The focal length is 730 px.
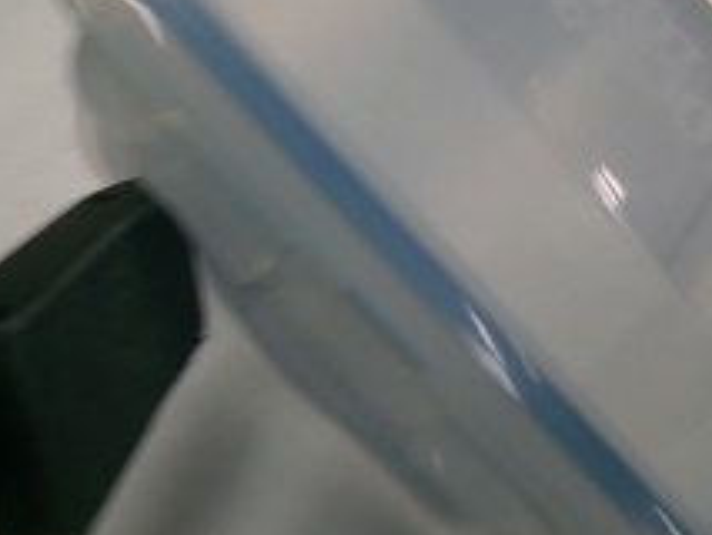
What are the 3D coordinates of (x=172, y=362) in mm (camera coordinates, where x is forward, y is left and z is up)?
(94, 22, -12)

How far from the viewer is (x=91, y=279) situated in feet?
0.265

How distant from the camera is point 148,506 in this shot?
0.428ft

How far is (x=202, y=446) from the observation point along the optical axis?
13.6 cm

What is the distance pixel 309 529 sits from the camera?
0.134 meters

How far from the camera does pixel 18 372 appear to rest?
0.070m

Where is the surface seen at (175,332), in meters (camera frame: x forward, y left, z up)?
(0.094, 0.022, -0.008)

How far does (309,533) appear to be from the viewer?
134mm

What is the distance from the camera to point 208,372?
5.56 inches

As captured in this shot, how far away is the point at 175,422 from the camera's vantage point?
0.136m

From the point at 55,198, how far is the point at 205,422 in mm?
53

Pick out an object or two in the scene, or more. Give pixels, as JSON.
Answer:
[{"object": "container", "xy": [536, 162]}]
